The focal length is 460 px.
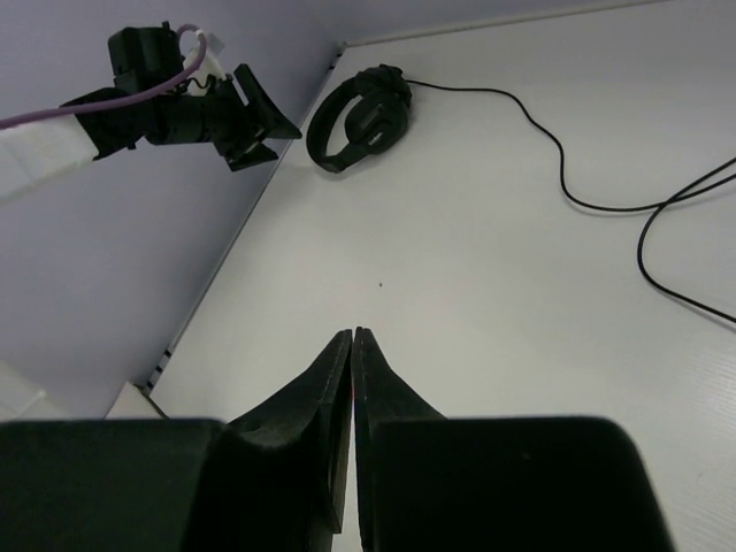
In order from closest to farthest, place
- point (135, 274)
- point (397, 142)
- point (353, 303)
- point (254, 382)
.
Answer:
point (353, 303) → point (254, 382) → point (397, 142) → point (135, 274)

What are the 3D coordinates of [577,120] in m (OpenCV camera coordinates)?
(0.225, -0.172, 0.489)

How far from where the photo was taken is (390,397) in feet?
0.288

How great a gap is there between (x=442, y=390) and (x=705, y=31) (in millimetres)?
442

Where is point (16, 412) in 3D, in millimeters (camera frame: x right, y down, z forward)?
(-325, 122, 412)

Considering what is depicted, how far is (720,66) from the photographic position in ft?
1.393

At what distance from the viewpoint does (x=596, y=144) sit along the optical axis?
1.518 ft

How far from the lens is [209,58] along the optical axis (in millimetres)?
542

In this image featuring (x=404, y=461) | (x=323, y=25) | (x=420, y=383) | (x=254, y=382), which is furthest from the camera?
(x=323, y=25)

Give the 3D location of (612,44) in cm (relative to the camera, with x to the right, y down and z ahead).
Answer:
(27.2, -26.4, 50.5)

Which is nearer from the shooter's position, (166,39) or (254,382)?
(166,39)

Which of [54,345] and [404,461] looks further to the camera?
[54,345]

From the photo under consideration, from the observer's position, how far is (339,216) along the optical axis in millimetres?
645

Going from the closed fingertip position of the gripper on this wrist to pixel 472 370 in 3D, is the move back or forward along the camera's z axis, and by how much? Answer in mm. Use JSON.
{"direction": "forward", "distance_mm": 286}

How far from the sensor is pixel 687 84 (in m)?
0.435

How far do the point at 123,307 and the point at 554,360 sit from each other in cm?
65.7

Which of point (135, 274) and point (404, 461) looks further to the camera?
point (135, 274)

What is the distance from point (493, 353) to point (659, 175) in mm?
223

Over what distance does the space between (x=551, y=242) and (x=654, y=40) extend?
25.1 centimetres

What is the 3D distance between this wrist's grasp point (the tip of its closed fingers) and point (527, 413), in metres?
0.296

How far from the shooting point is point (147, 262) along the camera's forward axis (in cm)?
74.1

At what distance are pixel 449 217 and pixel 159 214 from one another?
1.575 ft

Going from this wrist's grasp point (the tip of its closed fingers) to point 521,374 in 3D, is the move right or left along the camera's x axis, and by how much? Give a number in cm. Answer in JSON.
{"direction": "right", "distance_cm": 14.1}

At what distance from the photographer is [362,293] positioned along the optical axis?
55.8 cm

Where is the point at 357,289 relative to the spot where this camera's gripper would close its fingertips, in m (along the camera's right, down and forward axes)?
(-0.011, -0.007, 0.417)

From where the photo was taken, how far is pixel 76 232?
661 mm

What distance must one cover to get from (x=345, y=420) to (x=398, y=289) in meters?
0.455
